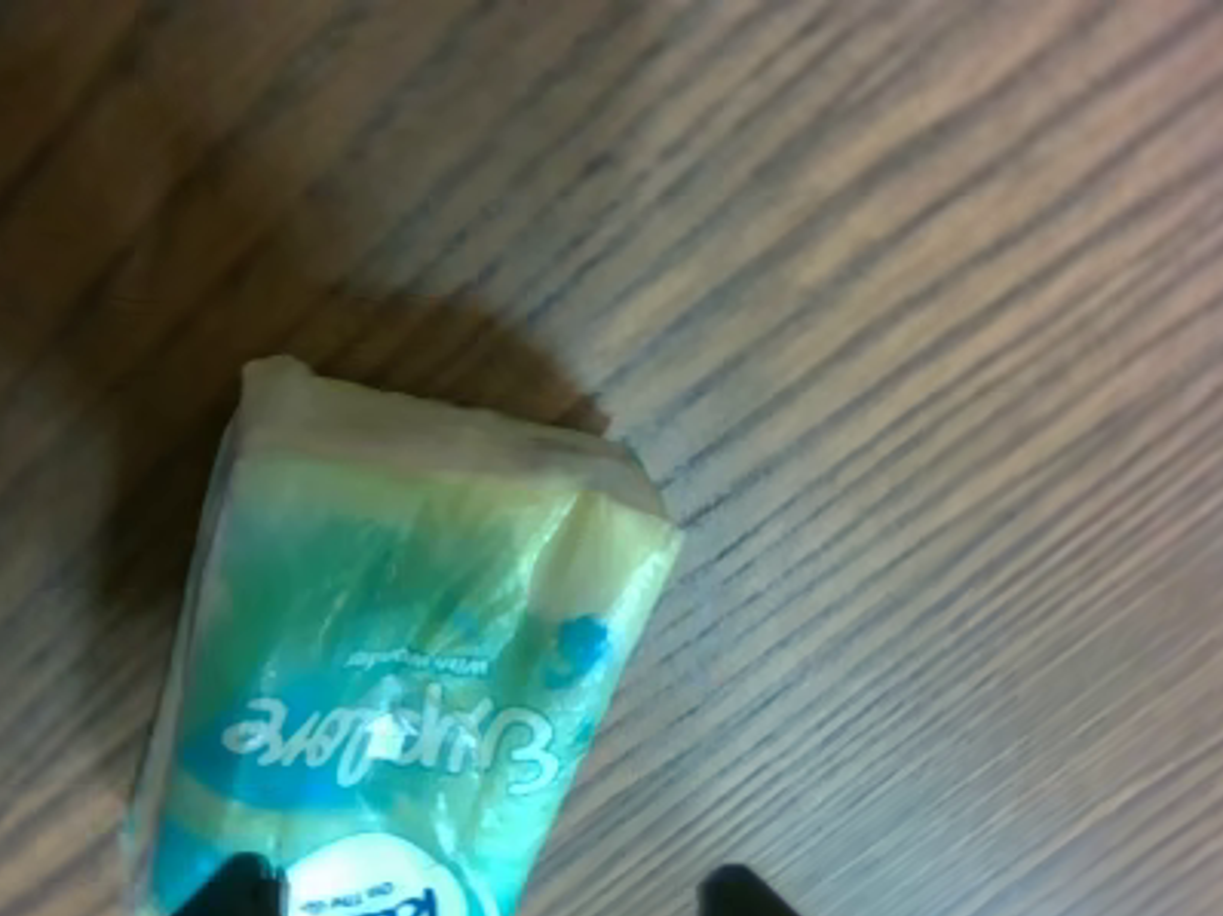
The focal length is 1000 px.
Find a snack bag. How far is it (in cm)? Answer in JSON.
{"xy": [436, 552], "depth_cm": 10.3}
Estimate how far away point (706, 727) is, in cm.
16.6
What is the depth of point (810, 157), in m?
0.120
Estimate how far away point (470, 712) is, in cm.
11.4
